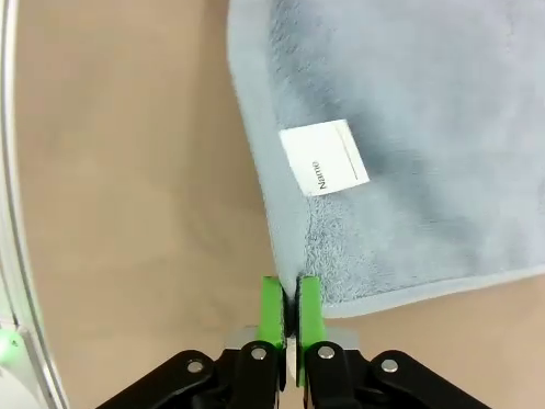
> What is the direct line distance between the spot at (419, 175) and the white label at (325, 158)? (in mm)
Just about 53mm.
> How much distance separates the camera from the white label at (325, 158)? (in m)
The depth is 0.179m.
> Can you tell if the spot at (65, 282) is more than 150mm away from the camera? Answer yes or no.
Yes.
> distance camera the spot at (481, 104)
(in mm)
About 185mm.
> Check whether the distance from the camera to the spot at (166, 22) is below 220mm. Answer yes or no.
Yes.
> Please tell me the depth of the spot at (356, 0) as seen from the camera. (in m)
Somewhere near 0.167m.
